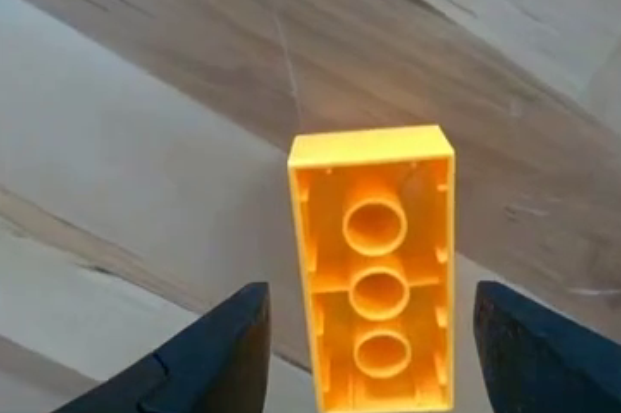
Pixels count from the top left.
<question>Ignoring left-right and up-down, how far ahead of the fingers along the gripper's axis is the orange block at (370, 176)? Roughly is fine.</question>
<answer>1 centimetre.</answer>
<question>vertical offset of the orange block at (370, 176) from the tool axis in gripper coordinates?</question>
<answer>The gripper should go 23 mm up.</answer>
